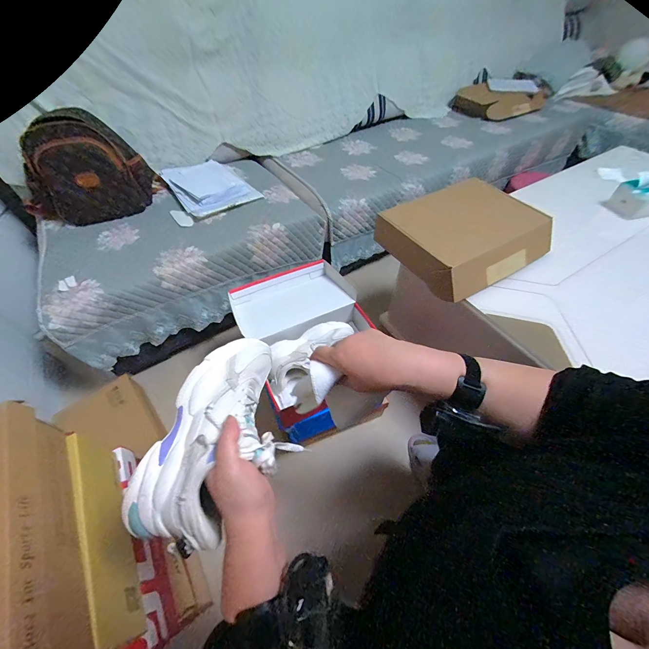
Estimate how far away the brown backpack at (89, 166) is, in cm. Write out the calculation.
Opposite edges: (25, 175), (158, 176)
Real size ≈ 41.1 cm
Size in the image = √((158 − 25)² + (176 − 175)²) = 133 px
Focal length ≈ 280 px
Distance = focal length × real size ÷ size in the image = 280 × 41.1 ÷ 133 = 86.5 cm
